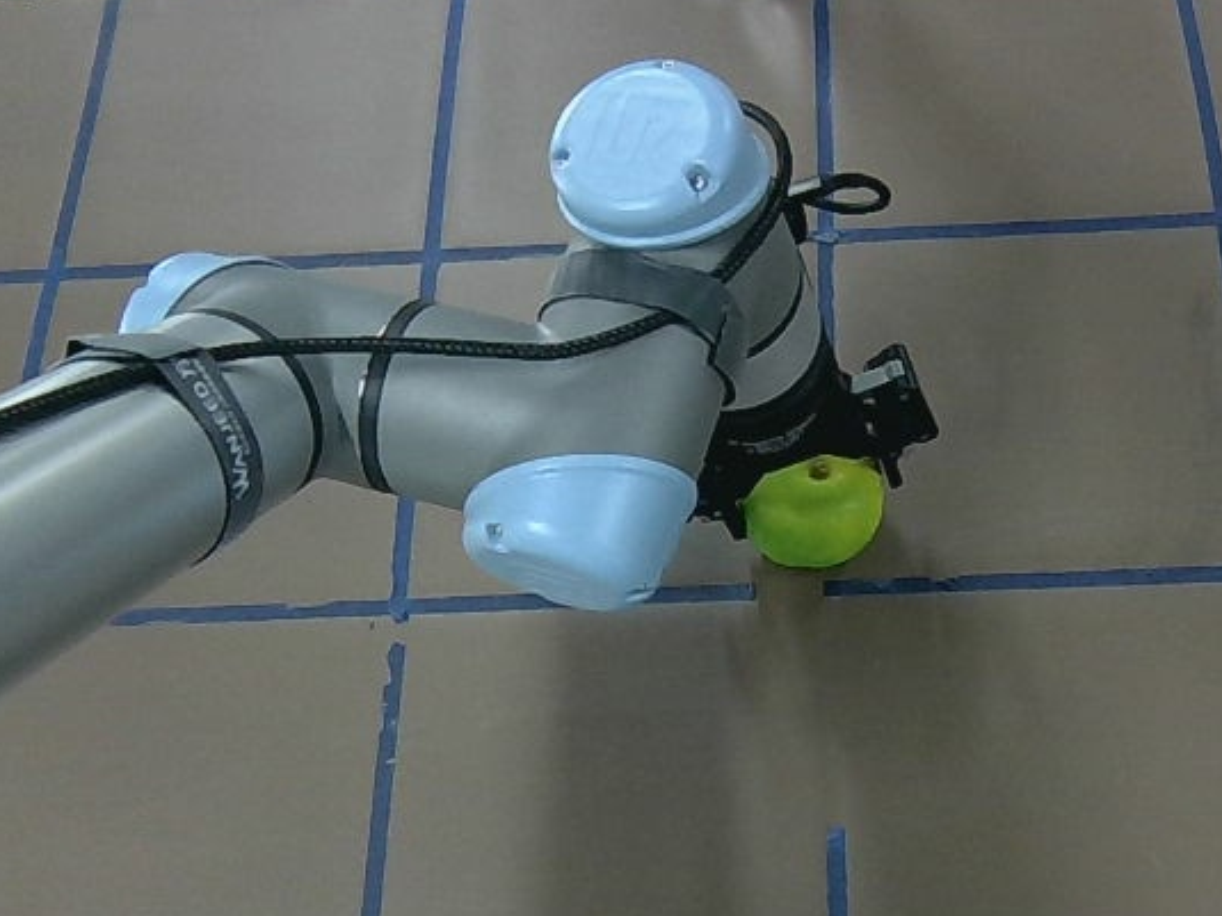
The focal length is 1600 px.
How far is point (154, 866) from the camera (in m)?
0.84
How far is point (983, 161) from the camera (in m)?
1.00
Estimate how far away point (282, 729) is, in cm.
86.9
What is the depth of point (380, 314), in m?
0.58
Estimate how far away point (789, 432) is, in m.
0.73
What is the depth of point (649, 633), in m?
0.88
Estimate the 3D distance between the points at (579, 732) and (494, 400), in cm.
32.7
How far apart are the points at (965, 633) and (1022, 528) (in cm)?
7.3
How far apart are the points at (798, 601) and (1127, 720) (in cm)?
18.9
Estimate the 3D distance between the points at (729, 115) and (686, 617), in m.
0.36
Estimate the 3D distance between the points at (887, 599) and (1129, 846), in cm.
18.5
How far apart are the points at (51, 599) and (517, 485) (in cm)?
16.1
